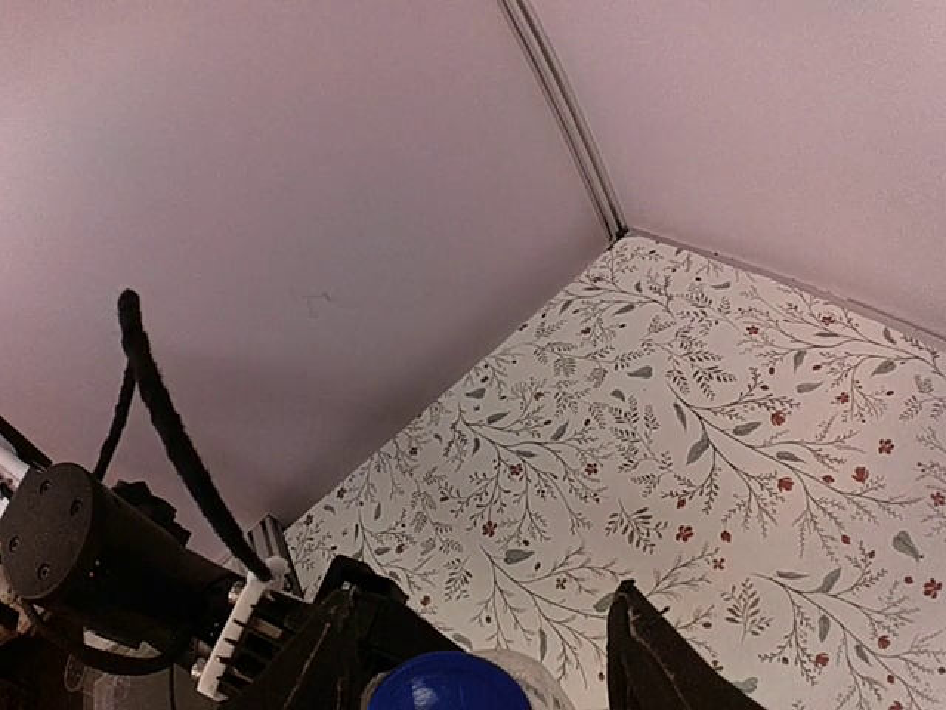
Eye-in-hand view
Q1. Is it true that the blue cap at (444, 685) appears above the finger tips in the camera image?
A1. no

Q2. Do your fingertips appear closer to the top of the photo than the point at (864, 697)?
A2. yes

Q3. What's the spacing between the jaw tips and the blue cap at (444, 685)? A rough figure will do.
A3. 2 centimetres

